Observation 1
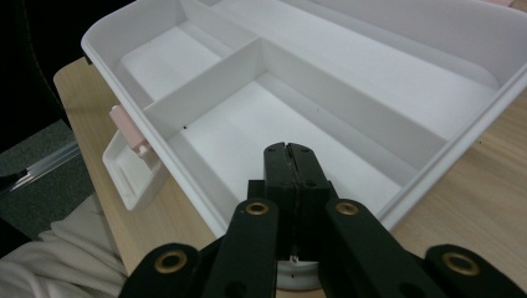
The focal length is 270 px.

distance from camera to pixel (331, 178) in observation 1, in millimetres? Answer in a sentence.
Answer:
The range from the camera to pixel (331, 178) in observation 1 is 99 mm.
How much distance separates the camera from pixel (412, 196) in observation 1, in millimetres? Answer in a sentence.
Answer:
The z-distance from the camera to pixel (412, 196) in observation 1 is 67 mm.
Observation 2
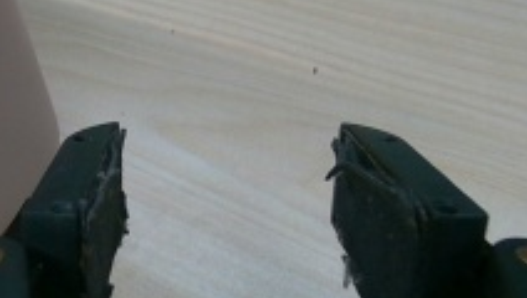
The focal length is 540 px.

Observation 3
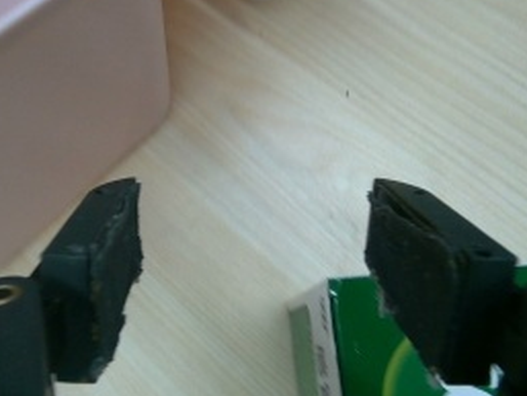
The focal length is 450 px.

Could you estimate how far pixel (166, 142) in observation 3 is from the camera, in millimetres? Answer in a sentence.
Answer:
From the lens, pixel (166, 142) in observation 3 is about 242 mm away.
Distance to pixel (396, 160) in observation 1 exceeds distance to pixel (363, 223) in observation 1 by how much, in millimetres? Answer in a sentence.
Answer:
From the viewpoint, pixel (396, 160) in observation 1 is farther than pixel (363, 223) in observation 1 by approximately 36 mm.
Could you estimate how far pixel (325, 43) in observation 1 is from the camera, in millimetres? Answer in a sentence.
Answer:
Pixel (325, 43) in observation 1 sits 171 mm from the camera.
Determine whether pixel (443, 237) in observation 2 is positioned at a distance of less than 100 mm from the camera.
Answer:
Yes
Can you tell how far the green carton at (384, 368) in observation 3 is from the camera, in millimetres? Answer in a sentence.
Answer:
The depth of the green carton at (384, 368) in observation 3 is 142 mm.
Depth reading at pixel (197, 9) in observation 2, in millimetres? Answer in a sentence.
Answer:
Pixel (197, 9) in observation 2 has a depth from the camera of 246 mm.
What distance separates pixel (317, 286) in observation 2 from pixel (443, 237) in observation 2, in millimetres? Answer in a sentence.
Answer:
Pixel (443, 237) in observation 2 lies at a distance from pixel (317, 286) in observation 2 of about 98 mm.
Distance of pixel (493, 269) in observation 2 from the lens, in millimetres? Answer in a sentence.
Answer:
Pixel (493, 269) in observation 2 has a depth from the camera of 73 mm.
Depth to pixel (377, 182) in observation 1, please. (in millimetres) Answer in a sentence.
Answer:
From the look of it, pixel (377, 182) in observation 1 is 95 mm from the camera.
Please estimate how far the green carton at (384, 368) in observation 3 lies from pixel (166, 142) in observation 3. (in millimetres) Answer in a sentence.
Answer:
Taking depth into account, the green carton at (384, 368) in observation 3 and pixel (166, 142) in observation 3 are 158 mm apart.
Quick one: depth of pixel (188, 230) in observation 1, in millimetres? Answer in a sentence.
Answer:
The camera's distance to pixel (188, 230) in observation 1 comes out to 227 mm.
